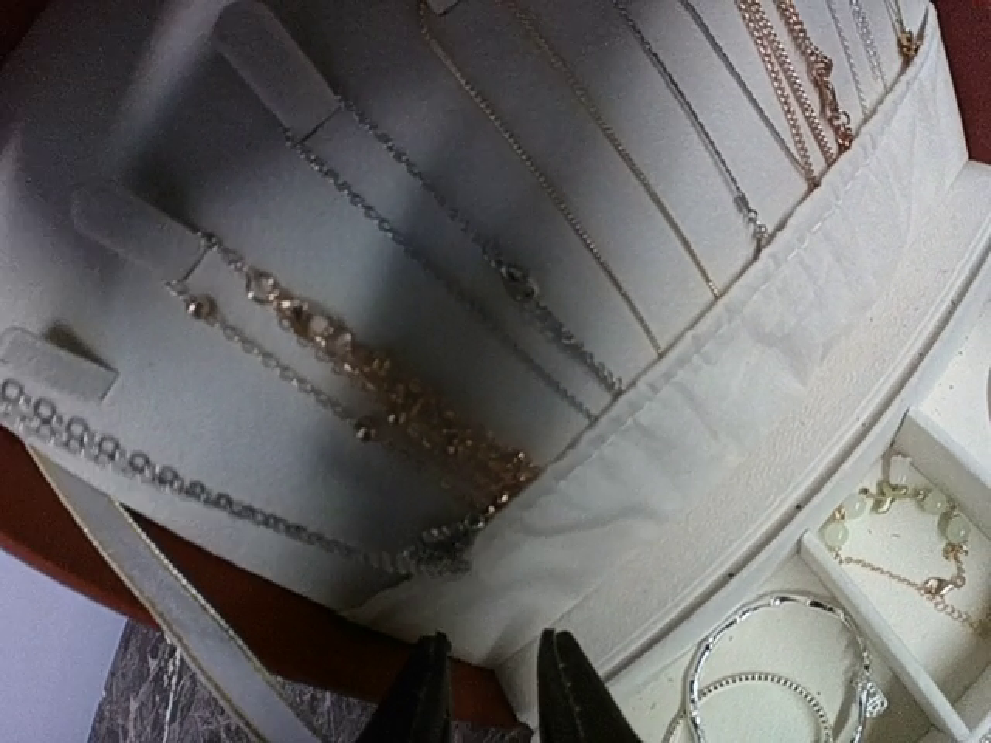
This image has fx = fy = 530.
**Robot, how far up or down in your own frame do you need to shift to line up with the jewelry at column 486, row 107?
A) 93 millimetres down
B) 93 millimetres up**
B

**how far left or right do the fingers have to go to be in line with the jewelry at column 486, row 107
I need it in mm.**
2 millimetres left

